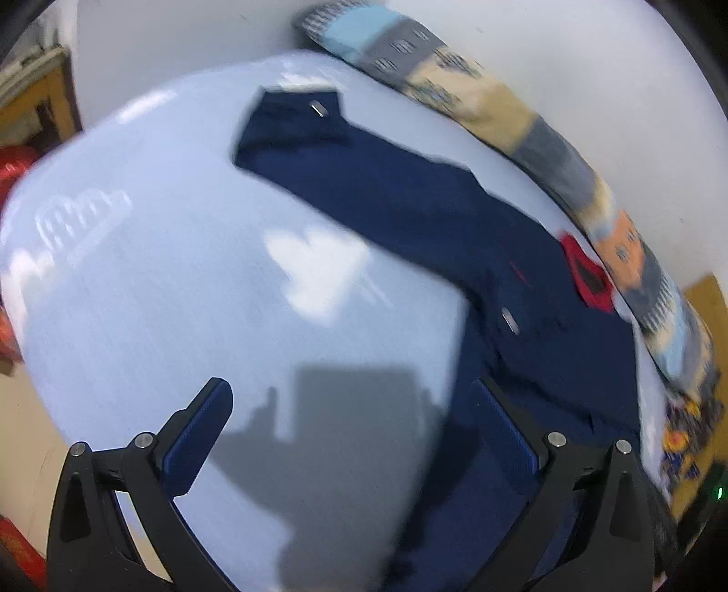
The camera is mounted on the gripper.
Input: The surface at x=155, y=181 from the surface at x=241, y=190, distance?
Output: about 94 mm
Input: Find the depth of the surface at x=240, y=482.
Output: about 133 mm
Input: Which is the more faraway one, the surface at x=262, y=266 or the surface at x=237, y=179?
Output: the surface at x=237, y=179
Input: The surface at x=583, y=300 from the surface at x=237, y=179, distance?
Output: about 496 mm
